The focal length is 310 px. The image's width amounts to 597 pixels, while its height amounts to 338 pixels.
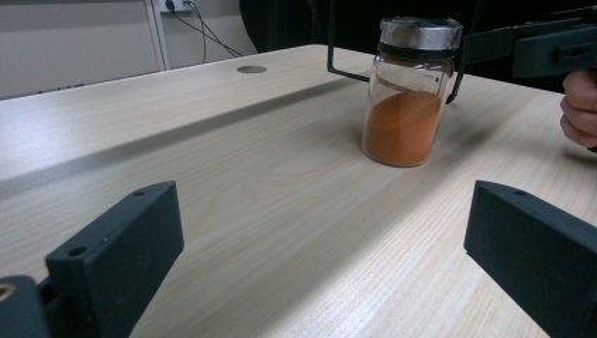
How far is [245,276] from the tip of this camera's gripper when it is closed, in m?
0.105

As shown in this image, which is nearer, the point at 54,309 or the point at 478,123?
the point at 54,309

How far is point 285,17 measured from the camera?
1337mm

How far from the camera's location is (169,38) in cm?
155.2

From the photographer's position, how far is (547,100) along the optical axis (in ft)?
1.596

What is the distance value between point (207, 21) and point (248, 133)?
5.084 ft

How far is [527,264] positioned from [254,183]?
22.0 cm

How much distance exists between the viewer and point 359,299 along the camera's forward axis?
17.8cm

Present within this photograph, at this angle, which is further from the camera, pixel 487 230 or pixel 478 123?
pixel 478 123

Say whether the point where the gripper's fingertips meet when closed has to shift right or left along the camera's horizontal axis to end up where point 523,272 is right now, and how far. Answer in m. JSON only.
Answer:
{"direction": "right", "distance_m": 0.048}

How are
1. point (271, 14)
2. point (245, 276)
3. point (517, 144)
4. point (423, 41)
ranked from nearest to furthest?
1. point (245, 276)
2. point (423, 41)
3. point (517, 144)
4. point (271, 14)

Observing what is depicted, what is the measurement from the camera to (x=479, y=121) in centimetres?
40.7

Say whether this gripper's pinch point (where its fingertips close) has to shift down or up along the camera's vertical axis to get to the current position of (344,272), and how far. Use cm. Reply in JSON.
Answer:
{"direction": "down", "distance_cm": 5.8}

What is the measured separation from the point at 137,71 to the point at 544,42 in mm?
1671

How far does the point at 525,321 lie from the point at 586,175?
0.727 ft

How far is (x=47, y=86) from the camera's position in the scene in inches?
51.44

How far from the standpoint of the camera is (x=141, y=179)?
27.3 cm

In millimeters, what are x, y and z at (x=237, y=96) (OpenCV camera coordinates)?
(-93, -111, 466)

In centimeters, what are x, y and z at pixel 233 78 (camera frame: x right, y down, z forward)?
(-11.7, -16.3, 54.6)

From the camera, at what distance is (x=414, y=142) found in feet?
0.963

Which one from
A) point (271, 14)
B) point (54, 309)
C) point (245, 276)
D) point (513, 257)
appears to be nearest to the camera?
point (54, 309)

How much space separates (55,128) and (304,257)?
1.126ft

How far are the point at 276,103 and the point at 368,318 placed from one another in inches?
13.24

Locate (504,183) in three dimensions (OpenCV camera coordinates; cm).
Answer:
(19.5, 1.4, 28.7)

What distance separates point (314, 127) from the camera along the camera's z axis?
37.9 centimetres

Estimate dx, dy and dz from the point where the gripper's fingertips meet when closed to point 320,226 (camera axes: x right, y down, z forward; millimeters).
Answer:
(7, 35, 117)

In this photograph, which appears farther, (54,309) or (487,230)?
(487,230)
